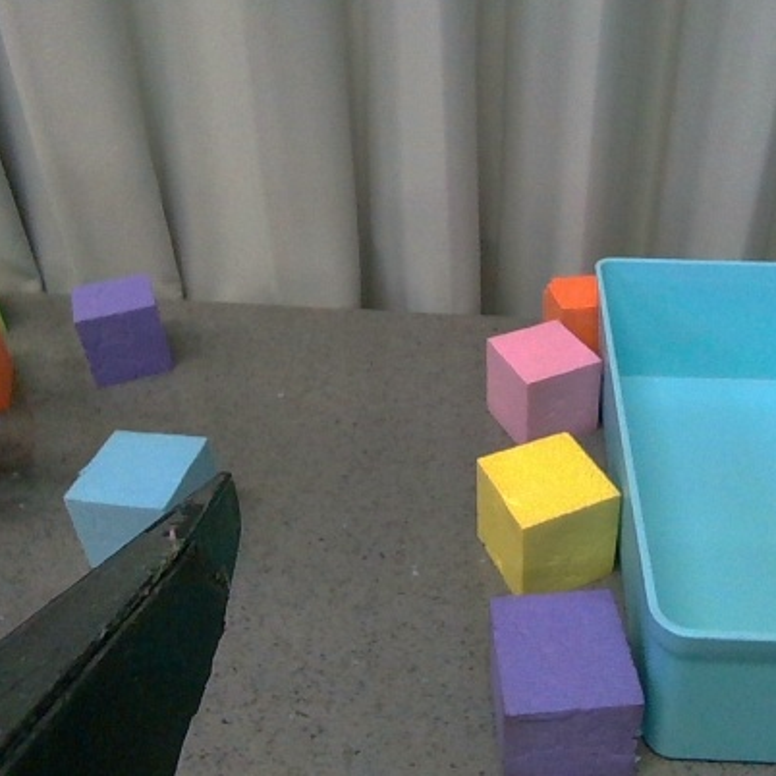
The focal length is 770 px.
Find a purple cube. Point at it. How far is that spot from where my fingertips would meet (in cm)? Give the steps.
Where the fingertips would meet: at (536, 495), depth ≈ 10.0 cm
Purple cube: at (566, 690), depth ≈ 31.3 cm
Ahead = object depth − fingertip depth = 31.3 − 10.0 = 21.3 cm
Right of the fingertips ≈ 2.9 cm
Down from the fingertips ≈ 12.8 cm
Distance = √(ahead² + right² + down²) = √(21.3² + 2.9² + 12.8²) = 25.0 cm
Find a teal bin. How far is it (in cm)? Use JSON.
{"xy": [769, 388], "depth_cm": 60.1}
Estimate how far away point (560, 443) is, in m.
0.442
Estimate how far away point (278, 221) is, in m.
0.670
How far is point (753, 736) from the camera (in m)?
0.325
